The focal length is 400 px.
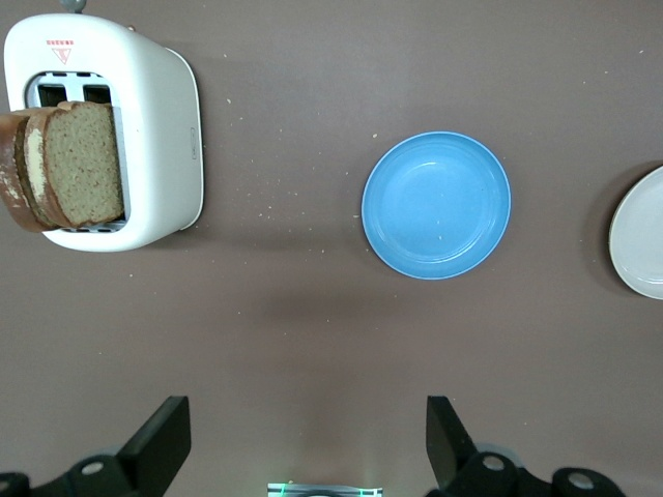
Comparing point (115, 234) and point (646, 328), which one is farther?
point (646, 328)

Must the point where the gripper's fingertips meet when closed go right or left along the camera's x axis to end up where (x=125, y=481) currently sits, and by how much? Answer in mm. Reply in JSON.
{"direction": "left", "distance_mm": 41}

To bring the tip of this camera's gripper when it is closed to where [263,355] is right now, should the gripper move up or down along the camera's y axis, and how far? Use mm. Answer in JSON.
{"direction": "down", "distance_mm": 96}

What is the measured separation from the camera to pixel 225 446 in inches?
26.07

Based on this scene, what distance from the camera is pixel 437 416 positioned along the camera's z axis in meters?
0.134

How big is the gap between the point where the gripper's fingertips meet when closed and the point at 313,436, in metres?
0.547

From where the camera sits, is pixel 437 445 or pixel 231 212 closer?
pixel 437 445

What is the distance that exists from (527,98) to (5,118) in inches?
22.07

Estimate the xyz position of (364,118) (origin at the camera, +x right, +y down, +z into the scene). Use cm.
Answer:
(3.8, -17.7, 52.8)

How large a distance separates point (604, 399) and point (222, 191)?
2.199 feet

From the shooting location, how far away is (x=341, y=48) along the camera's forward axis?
1.658 ft

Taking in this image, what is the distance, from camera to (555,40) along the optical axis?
50.2 centimetres

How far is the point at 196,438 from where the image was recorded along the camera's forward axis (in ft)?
2.159

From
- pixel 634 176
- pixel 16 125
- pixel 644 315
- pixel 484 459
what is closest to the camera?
pixel 484 459

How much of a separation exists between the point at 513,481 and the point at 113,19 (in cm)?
62.0

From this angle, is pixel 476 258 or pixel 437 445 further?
pixel 476 258

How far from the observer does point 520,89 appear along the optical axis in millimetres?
517

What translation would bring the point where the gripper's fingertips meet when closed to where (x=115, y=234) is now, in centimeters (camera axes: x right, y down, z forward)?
(-21.2, -8.1, 23.9)

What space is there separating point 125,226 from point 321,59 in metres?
0.312

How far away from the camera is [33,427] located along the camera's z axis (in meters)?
0.654

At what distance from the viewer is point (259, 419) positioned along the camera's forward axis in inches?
25.50

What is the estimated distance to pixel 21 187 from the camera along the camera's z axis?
0.321 meters

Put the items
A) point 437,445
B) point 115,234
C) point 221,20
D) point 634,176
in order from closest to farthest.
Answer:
1. point 437,445
2. point 115,234
3. point 221,20
4. point 634,176

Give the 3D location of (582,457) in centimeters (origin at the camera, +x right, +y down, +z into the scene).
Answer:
(41.2, 34.0, 66.2)

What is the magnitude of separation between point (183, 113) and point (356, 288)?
12.72 inches

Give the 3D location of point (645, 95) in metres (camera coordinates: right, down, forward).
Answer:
(0.403, -0.204, 0.517)

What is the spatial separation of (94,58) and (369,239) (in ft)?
1.171
